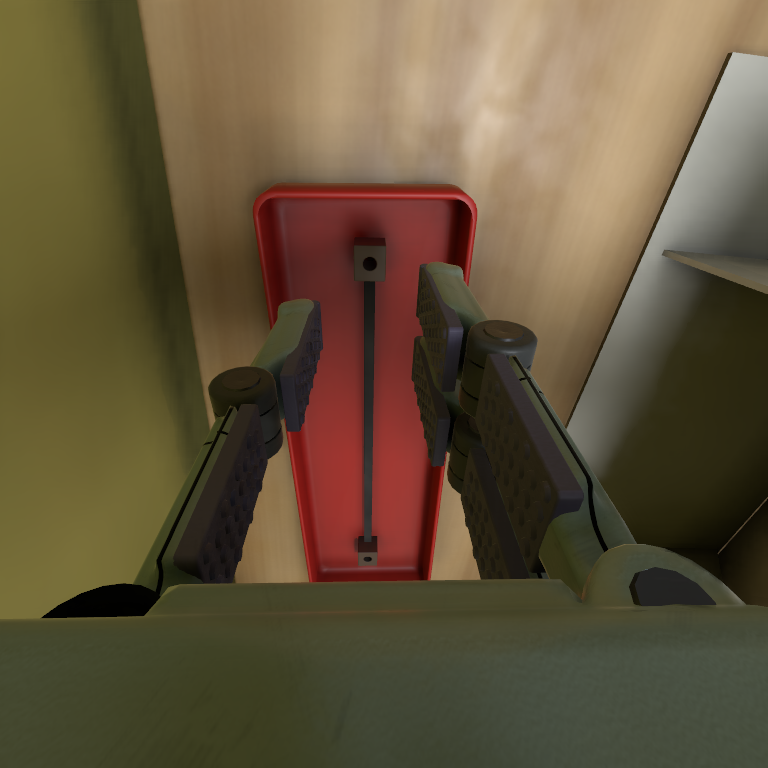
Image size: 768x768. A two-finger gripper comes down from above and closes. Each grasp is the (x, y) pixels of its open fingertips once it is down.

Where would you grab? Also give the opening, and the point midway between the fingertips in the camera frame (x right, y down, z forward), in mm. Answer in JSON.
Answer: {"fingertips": [[349, 443], [387, 443]], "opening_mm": 27, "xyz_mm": [-11, 42, 292]}

